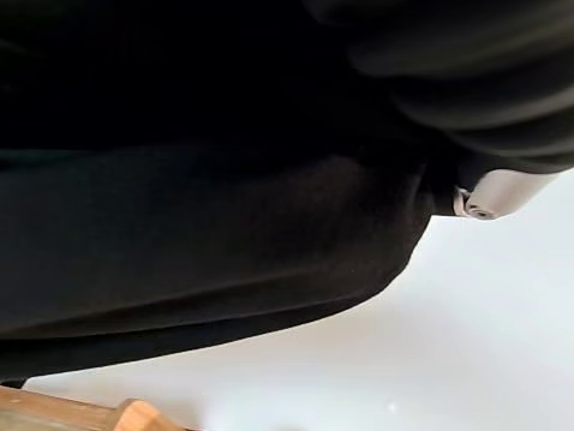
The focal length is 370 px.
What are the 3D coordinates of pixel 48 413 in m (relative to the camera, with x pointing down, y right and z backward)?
(0.202, -0.241, -0.395)

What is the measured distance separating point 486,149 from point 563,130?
1.4 centimetres

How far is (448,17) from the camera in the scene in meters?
0.053

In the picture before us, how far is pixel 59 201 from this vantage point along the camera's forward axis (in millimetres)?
72

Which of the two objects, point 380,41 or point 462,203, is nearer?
point 380,41

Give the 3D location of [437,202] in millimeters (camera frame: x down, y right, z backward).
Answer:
(-4, 43, -104)

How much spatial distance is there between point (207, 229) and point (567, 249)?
44.6cm

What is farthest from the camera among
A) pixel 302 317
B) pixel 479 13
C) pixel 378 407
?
pixel 378 407

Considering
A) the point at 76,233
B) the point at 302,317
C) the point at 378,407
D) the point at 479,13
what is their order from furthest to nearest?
the point at 378,407, the point at 302,317, the point at 76,233, the point at 479,13

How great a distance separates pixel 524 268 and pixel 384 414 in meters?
0.220

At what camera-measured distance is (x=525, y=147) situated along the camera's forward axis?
0.222 feet

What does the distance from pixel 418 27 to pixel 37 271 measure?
7.6cm

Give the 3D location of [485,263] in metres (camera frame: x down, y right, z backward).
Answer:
(0.055, 0.229, -0.411)

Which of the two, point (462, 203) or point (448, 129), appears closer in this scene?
point (448, 129)

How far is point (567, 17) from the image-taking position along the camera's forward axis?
4.7 cm

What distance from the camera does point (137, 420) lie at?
373mm

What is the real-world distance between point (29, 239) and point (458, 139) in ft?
0.270

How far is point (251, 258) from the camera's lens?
80 mm

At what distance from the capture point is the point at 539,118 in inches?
2.43

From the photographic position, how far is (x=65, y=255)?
0.237 ft

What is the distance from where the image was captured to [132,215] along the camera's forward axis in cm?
7.4

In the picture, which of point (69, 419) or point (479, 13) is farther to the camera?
point (69, 419)

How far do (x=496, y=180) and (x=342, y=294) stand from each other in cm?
4.8
